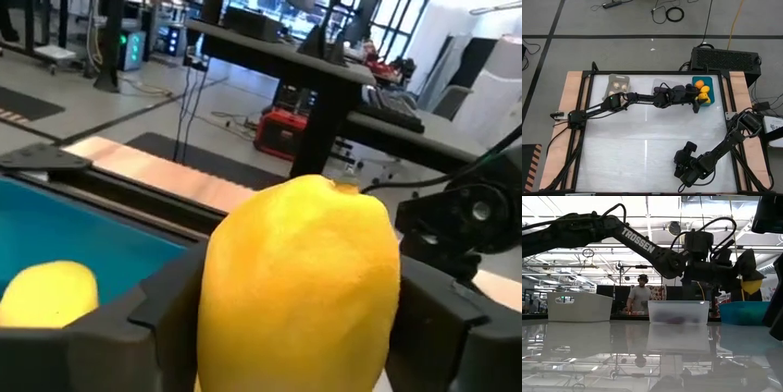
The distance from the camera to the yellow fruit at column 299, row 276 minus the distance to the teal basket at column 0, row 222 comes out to -12.6 centimeters.
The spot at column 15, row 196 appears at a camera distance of 19.3 centimeters.
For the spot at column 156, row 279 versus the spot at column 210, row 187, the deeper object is the spot at column 210, row 187.
